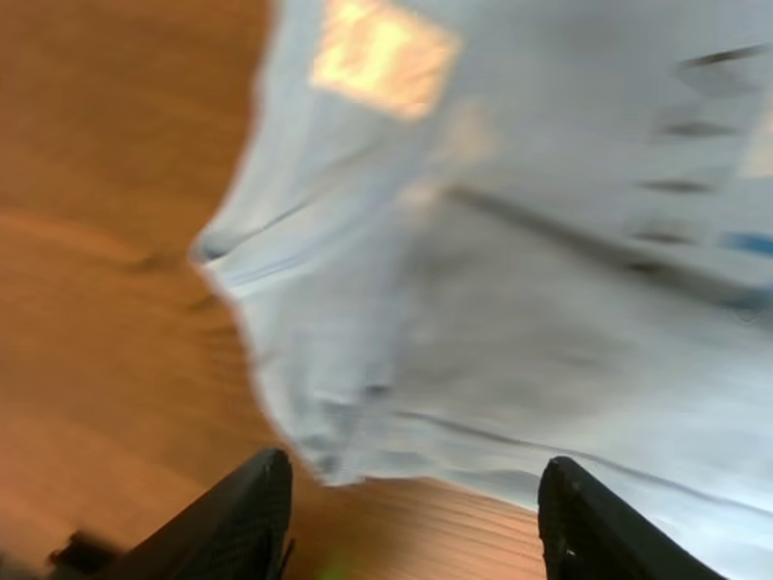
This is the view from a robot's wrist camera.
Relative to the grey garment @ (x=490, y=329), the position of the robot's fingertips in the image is lower.
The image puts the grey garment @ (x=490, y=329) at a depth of 18.4cm.
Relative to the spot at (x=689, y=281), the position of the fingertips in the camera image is lower.
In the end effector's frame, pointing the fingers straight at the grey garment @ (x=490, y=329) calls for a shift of 2.6cm right and 2.1cm down.
